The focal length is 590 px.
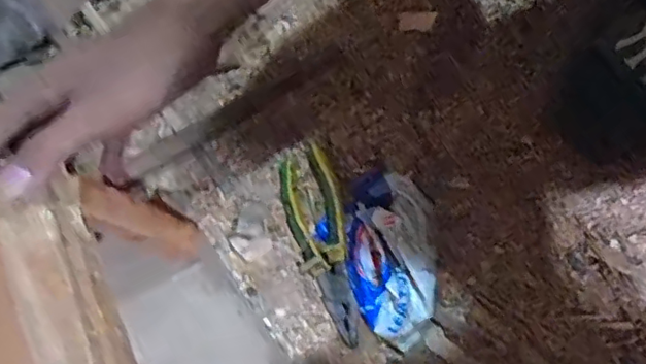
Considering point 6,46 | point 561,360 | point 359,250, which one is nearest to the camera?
point 561,360

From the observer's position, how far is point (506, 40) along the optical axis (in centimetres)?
55.2

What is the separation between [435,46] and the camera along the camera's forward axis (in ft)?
1.786

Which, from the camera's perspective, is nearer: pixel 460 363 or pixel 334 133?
pixel 460 363

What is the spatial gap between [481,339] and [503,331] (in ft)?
0.064

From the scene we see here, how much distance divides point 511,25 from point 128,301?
421 millimetres

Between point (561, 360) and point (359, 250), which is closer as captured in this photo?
point (561, 360)

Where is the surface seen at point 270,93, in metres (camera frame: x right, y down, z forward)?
(-0.047, -0.084, 0.569)

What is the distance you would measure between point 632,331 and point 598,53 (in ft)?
0.882

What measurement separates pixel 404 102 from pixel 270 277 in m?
0.197

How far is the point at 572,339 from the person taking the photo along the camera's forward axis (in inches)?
18.16

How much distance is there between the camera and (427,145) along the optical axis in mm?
528

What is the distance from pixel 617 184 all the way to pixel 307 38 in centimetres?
32.5

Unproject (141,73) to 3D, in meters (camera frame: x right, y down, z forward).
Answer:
(-0.098, -0.060, 0.346)

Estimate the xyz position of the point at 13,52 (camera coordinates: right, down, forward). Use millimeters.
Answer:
(-286, -123, 607)

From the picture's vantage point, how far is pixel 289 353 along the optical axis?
49.7cm

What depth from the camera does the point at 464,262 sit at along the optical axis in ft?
1.602

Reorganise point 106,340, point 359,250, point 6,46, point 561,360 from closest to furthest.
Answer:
1. point 106,340
2. point 561,360
3. point 359,250
4. point 6,46

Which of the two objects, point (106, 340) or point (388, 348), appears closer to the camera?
point (106, 340)

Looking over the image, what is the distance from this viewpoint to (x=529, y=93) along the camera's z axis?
537 millimetres

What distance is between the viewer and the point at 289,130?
56.4 cm

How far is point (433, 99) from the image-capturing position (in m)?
0.539

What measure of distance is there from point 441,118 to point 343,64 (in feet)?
0.353
